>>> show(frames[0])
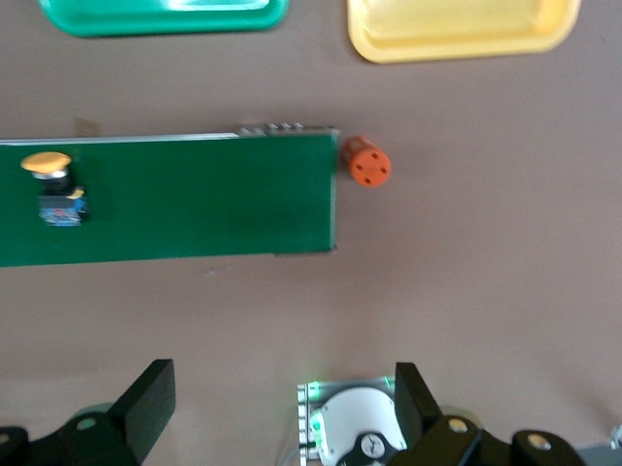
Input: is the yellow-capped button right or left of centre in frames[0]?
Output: left
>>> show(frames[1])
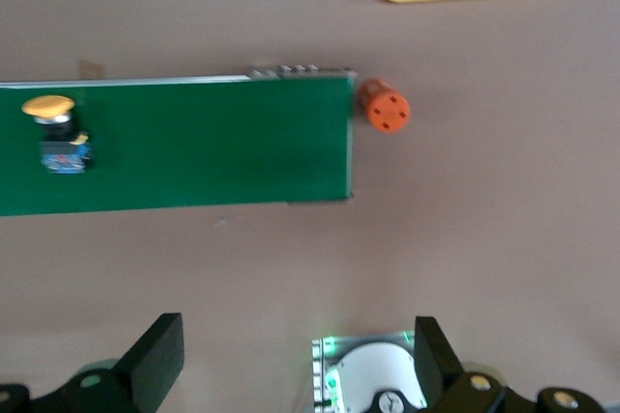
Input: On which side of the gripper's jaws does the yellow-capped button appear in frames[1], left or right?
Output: left
